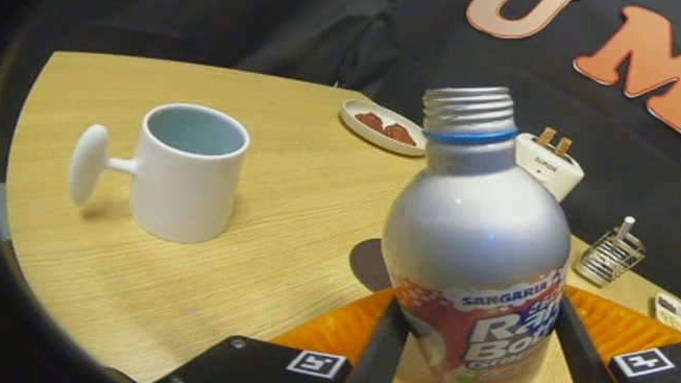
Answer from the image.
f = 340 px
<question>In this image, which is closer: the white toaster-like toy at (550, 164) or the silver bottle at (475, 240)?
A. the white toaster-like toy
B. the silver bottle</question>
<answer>B</answer>
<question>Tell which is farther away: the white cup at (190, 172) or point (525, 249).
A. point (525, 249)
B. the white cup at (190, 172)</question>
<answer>B</answer>
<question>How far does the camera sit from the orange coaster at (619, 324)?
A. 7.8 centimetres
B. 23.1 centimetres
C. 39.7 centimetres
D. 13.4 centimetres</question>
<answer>A</answer>
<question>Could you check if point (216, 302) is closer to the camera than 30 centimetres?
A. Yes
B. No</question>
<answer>A</answer>
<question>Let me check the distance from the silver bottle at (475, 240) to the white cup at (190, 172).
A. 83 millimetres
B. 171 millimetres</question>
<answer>B</answer>
